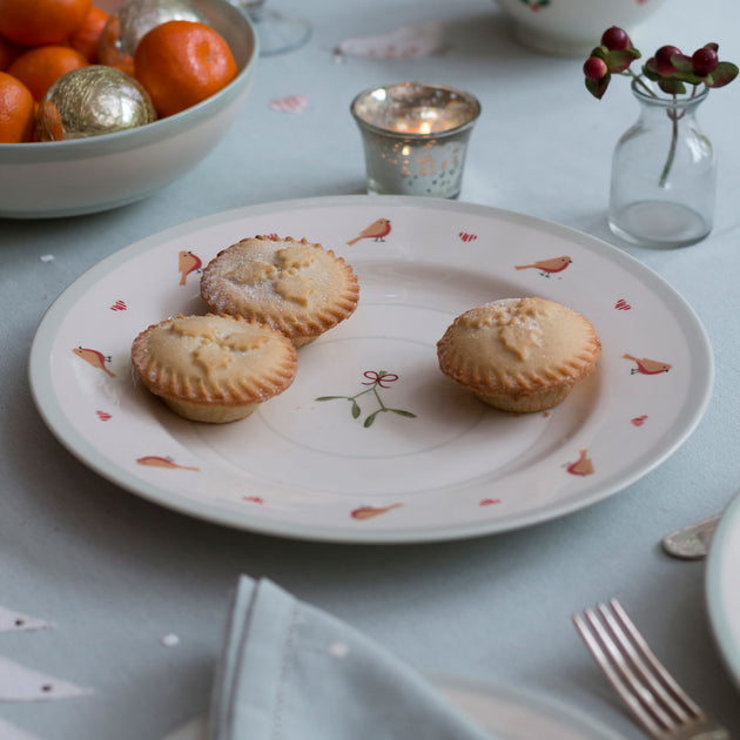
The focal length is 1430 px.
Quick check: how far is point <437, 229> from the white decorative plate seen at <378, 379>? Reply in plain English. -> I'd say 11.7 cm.
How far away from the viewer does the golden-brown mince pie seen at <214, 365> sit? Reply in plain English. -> Estimated at 66.1 cm.
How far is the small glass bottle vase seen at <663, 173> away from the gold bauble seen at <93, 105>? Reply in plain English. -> Just about 31.7 cm.
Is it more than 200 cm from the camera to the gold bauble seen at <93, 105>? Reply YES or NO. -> NO
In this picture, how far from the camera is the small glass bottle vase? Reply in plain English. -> The depth is 80.2 cm.
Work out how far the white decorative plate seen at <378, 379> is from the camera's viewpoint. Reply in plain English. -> 70.8 cm.
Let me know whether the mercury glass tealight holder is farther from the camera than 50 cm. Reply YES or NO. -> YES
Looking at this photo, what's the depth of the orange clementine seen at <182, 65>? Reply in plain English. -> Depth: 79.9 cm.
